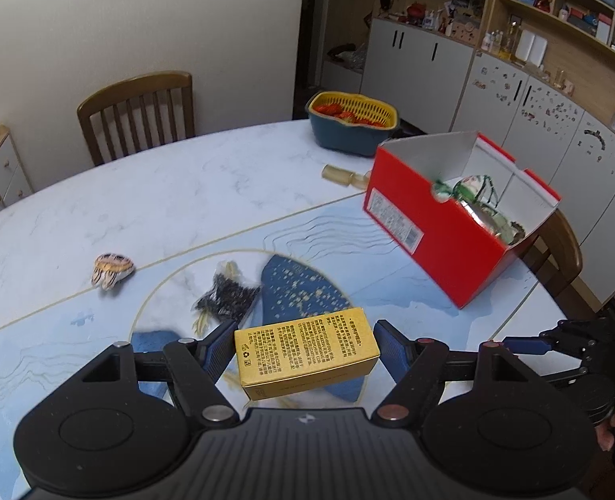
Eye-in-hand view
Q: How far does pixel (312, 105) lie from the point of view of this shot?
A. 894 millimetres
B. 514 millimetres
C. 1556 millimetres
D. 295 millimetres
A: B.
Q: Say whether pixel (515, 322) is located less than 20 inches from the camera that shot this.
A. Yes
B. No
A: A.
